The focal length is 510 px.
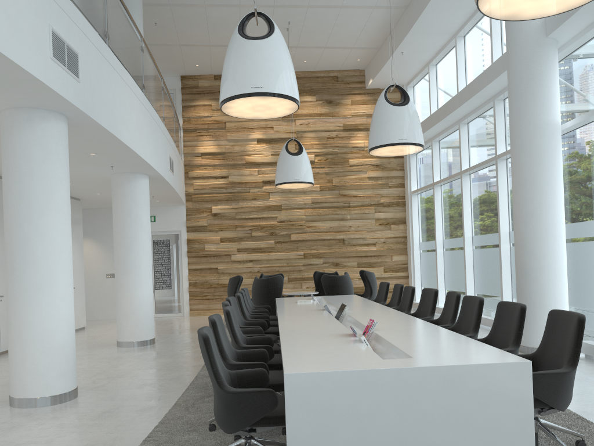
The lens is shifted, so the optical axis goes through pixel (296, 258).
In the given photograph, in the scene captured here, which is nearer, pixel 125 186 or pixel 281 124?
pixel 125 186

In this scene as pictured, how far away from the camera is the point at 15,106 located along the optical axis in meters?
5.29

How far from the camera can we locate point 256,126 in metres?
14.4

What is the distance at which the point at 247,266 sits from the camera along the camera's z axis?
1432 cm

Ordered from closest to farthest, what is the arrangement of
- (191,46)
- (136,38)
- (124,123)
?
(124,123)
(136,38)
(191,46)

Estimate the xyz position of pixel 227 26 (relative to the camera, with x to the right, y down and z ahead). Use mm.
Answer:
(-1546, -5174, 11473)

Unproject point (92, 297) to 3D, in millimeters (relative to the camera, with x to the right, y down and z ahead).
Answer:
(-5680, 1080, 14289)

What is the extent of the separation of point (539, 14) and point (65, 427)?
5.07 meters

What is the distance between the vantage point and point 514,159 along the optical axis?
7211mm

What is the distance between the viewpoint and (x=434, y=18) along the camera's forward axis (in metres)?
10.3

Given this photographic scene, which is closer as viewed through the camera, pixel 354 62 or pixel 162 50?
pixel 162 50

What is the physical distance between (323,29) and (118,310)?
304 inches

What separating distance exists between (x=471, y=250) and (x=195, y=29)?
7816 mm

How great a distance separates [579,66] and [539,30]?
798 mm

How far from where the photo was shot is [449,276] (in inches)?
483

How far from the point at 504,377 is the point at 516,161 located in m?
4.92

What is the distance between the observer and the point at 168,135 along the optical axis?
1063cm

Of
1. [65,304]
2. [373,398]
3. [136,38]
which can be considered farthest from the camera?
[136,38]

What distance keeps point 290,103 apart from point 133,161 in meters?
3.72

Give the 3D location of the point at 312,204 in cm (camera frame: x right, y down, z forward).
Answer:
(43, -151, 1437)

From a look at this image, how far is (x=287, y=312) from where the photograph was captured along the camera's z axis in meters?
6.69

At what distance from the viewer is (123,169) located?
29.2 ft

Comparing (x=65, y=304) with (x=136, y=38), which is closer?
(x=65, y=304)
